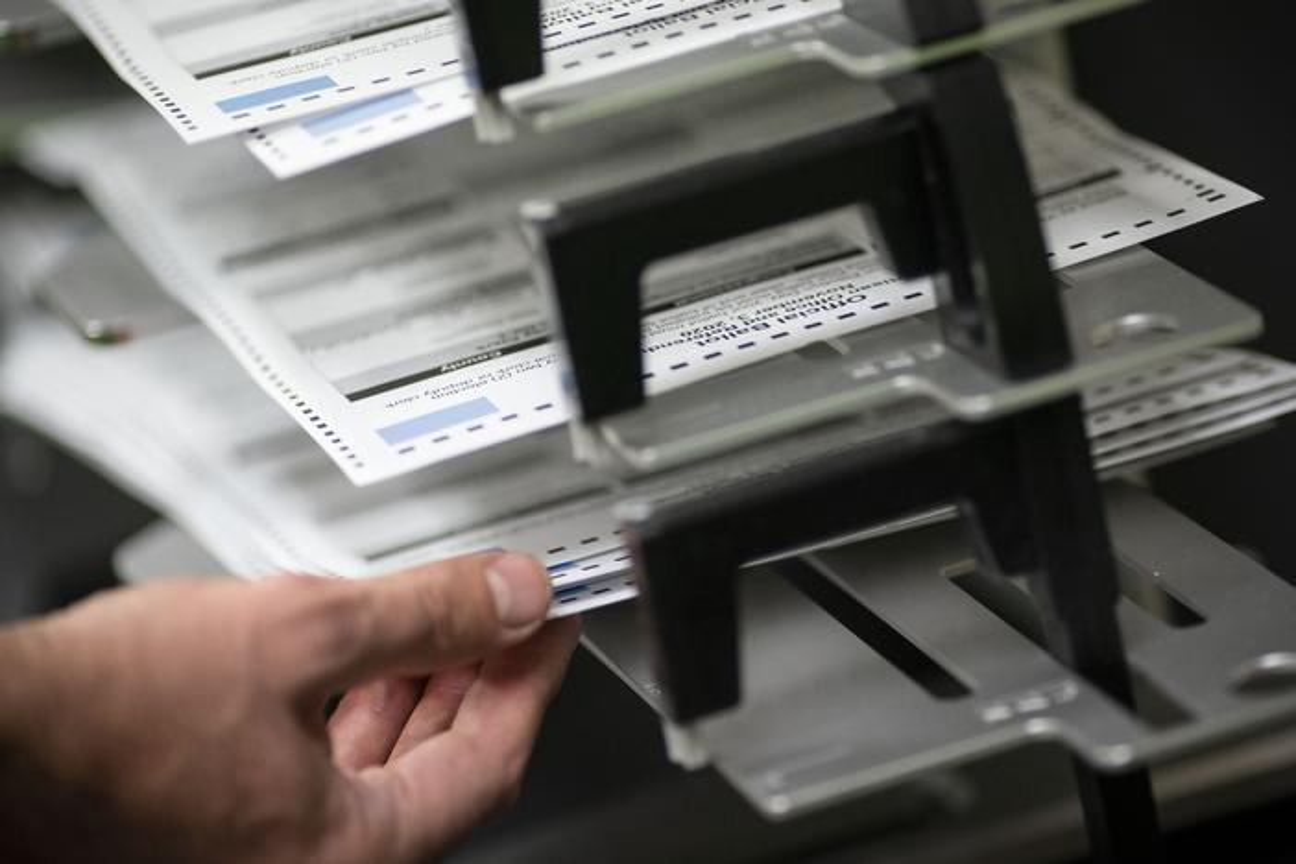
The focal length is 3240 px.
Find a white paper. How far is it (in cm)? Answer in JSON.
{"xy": [464, 303], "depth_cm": 80.9}
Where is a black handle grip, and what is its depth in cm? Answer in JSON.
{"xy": [717, 215], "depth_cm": 63.8}
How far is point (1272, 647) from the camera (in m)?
0.67
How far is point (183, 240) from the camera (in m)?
0.89
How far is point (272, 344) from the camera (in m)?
0.80
